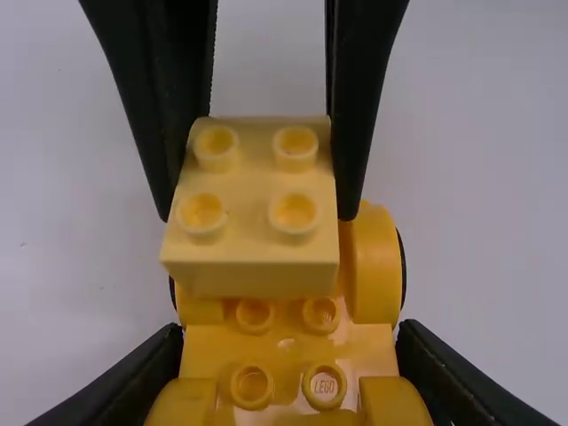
> From this vantage point, how far off is the pale yellow two-by-two brick seen at [252, 252]? (in centimetres) Tell me briefly.
Depth: 6.2 centimetres.
> How far away does the spot at [73, 343] sit from the point where this was shot? (in centimetres) Answer in a sentence.
The depth is 10.3 centimetres.
> Quick one: the spot at [54, 56] nearer the lens than the spot at [181, 37]?
no
> Which has the larger distance to the camera, the spot at [451, 264] or the spot at [280, 82]? Answer in a sentence.
The farther one is the spot at [280, 82].
> is the spot at [322, 356] nearer to camera compared to the spot at [122, 226]
yes
> Checking: how far is the spot at [73, 343] from the pale yellow two-by-two brick seen at [252, 252]? (in centimetres) Answer in a sentence.
The distance is about 7.9 centimetres.
